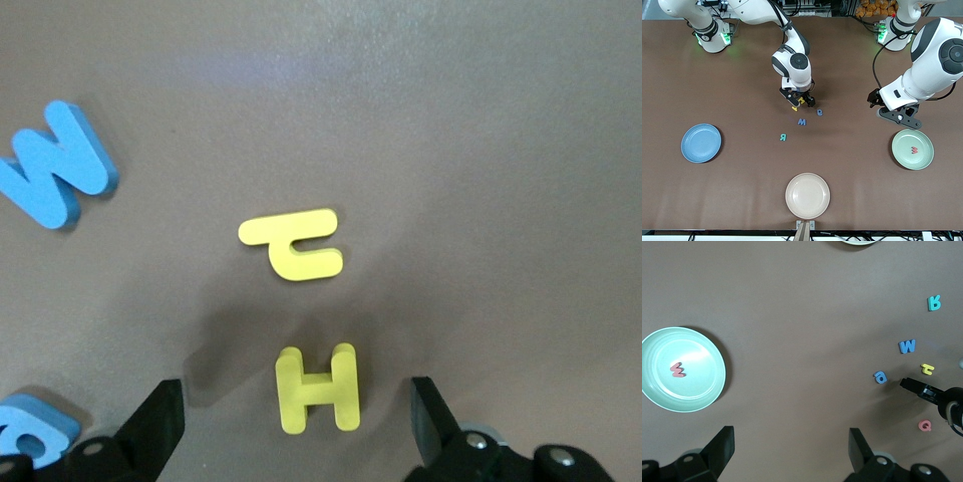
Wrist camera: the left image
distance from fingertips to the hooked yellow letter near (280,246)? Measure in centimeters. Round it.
around 7 centimeters
